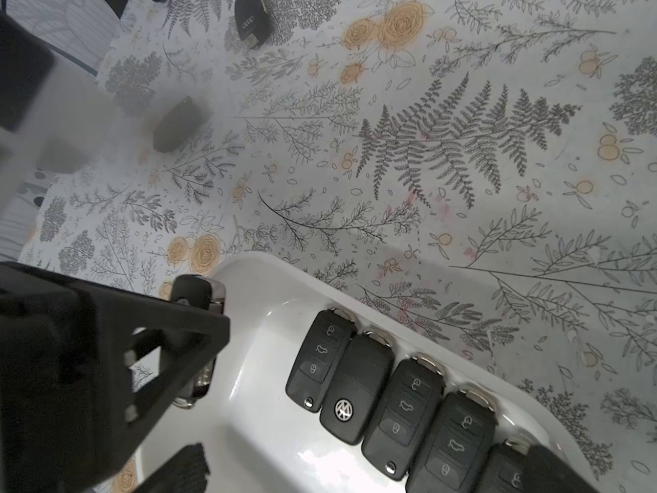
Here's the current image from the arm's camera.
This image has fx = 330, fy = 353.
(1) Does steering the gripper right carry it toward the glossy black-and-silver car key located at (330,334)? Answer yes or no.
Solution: No.
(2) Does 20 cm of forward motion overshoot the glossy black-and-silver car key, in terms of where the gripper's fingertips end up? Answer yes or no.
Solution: Yes.
